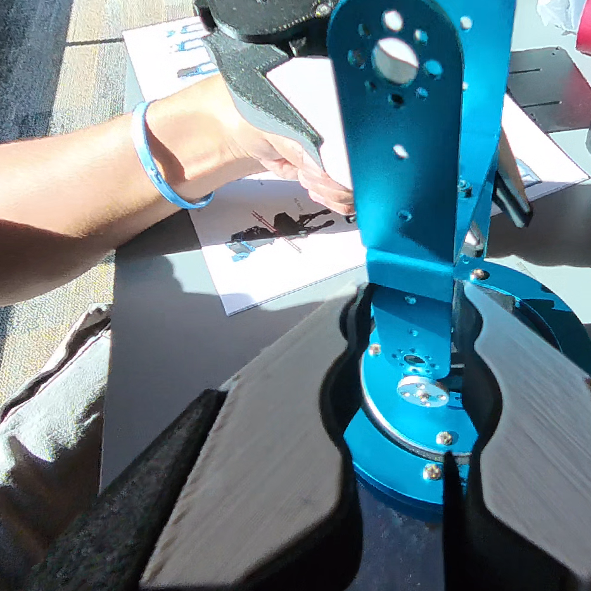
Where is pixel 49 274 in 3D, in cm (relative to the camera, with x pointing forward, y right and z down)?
(41.0, -15.9, -1.0)

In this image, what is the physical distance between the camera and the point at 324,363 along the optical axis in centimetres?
10.1

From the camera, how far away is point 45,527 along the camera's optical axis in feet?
1.50

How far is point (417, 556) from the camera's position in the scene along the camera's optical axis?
0.746ft

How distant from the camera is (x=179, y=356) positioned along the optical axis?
33.7cm

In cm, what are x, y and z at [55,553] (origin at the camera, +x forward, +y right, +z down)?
(7.3, -2.9, 3.4)

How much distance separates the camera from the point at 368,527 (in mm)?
242

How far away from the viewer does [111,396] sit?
1.080 feet

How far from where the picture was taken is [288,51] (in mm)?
214

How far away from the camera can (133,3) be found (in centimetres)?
258.2

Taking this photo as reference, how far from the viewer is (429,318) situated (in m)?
0.14
